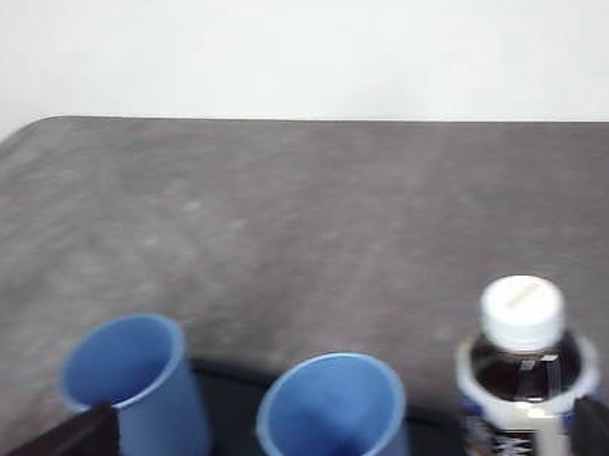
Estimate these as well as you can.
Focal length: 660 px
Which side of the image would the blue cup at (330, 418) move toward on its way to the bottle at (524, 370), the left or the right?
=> Right.
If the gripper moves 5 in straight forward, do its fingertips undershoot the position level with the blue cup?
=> Yes.
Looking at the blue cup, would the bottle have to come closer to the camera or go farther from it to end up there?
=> Farther.
